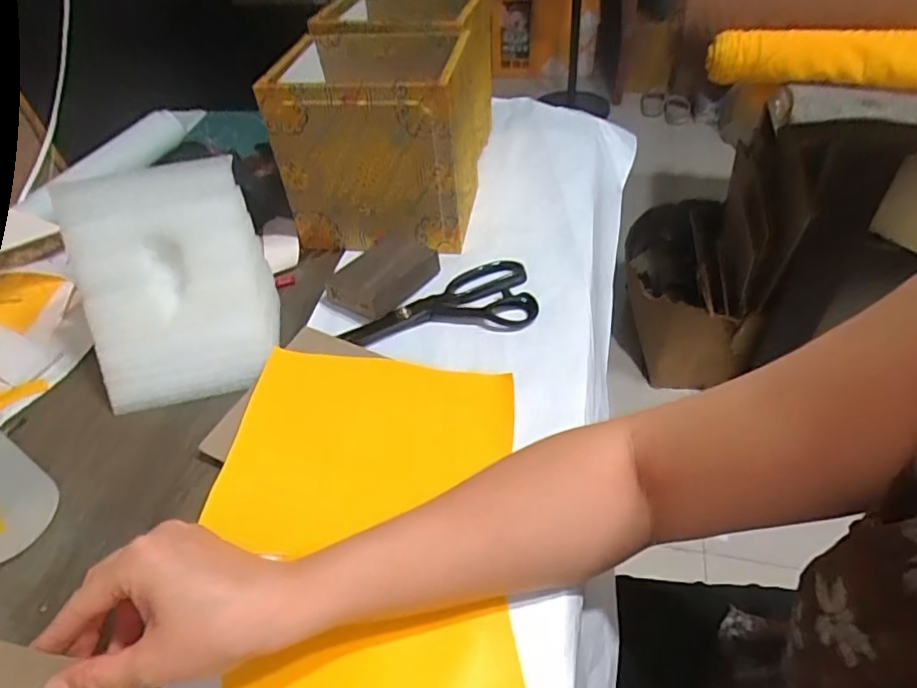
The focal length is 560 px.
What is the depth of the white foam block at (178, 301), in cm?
48.5
